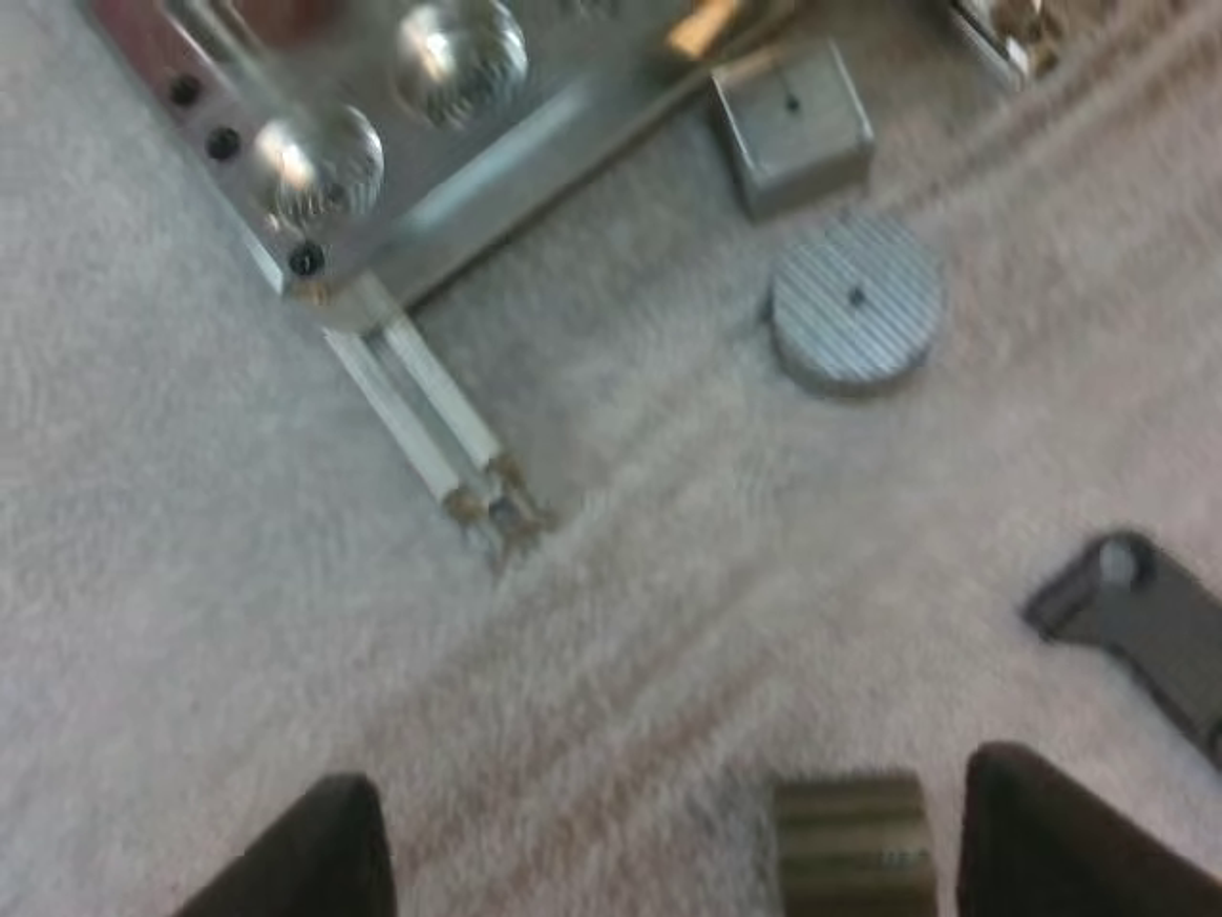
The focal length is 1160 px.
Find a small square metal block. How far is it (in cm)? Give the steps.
Location: (799, 132)
Edges: (766, 48), (819, 195)
Apparent size = sqrt((819 - 766)^2 + (195 - 48)^2) = 156 px
True size: about 4.7 cm
Depth = focal length * true size / apparent size = 1160 * 4.7 / 156 = 34.9 cm
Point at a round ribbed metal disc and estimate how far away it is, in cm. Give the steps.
Location: (860, 297)
Edges: (858, 216), (858, 392)
Apparent size = 392 - 216 = 176 px
True size: about 5.4 cm
Depth = focal length * true size / apparent size = 1160 * 5.4 / 176 = 35.6 cm
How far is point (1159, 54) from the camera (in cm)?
37.5
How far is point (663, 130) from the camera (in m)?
0.39
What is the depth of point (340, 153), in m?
0.34
